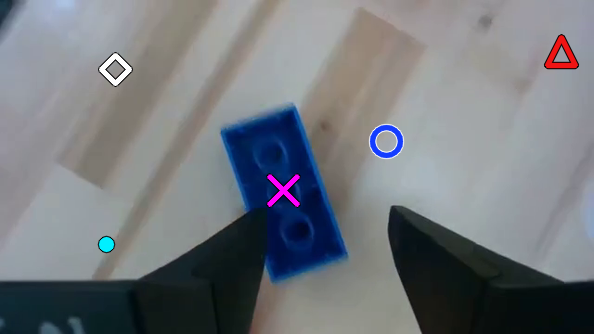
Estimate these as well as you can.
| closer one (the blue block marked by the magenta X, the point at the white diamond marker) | The blue block marked by the magenta X. |
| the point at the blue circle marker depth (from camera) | 0.14 m. |
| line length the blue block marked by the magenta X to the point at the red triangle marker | 0.15 m. |
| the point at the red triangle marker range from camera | 0.14 m. |
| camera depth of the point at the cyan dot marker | 0.14 m. |
